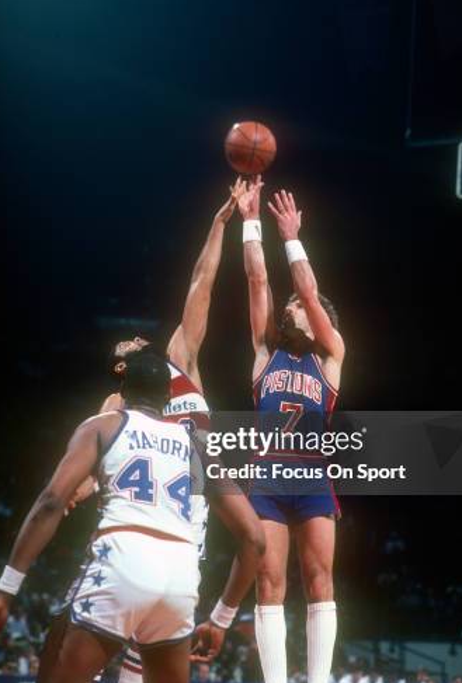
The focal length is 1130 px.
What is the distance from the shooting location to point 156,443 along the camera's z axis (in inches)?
183

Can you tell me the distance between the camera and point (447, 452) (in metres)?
18.0

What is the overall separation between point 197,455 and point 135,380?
46cm

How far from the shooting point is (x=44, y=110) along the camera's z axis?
1591 centimetres

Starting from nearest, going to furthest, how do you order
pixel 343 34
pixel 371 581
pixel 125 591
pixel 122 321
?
1. pixel 125 591
2. pixel 343 34
3. pixel 371 581
4. pixel 122 321

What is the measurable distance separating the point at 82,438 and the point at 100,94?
1172 centimetres

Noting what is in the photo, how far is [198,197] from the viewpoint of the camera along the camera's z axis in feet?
59.9

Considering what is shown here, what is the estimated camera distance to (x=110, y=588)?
4.45 metres

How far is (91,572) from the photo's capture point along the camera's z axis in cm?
451

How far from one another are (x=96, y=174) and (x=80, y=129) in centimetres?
116

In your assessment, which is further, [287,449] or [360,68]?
[360,68]

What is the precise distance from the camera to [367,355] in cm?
1974

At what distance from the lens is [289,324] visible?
735 cm

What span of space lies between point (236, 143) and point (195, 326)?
4.47ft

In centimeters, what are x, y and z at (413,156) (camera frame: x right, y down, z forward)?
(273, -277, 1685)

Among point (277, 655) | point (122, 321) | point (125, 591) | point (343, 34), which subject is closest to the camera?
point (125, 591)

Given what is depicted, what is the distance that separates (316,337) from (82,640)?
3.12 metres

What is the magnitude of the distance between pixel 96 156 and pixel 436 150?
5088 mm

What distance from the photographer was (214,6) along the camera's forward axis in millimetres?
14408

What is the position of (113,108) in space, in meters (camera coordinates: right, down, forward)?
(-1.65, -3.26, 15.79)

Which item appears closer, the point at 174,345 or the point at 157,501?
the point at 157,501

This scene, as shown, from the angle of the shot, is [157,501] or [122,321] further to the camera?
[122,321]

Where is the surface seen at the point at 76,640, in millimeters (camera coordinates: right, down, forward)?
(-598, 1158, 4437)
